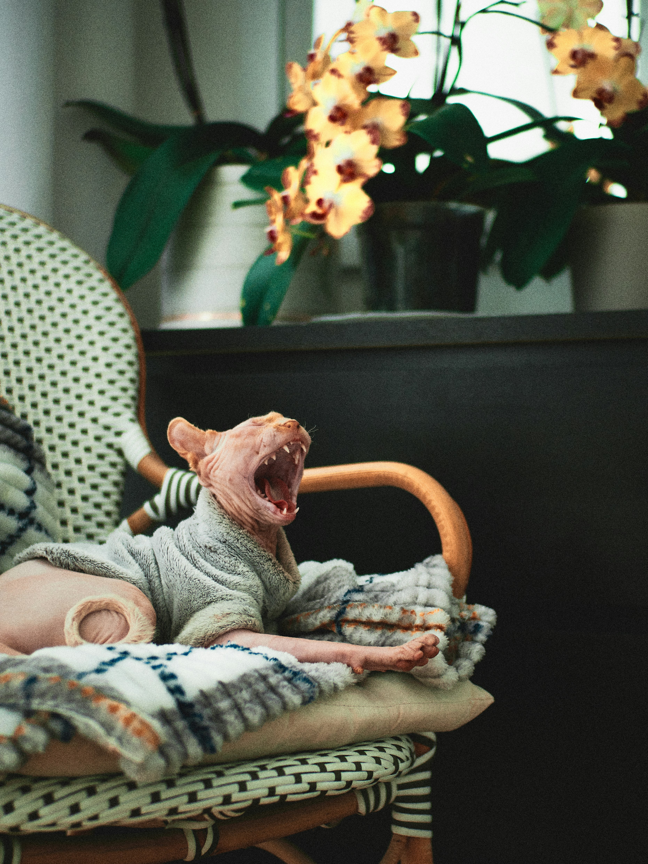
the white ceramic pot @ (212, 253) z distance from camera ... 130.2 centimetres
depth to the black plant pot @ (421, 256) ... 121.0 centimetres
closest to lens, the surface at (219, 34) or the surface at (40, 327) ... the surface at (40, 327)
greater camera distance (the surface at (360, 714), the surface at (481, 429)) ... the surface at (481, 429)
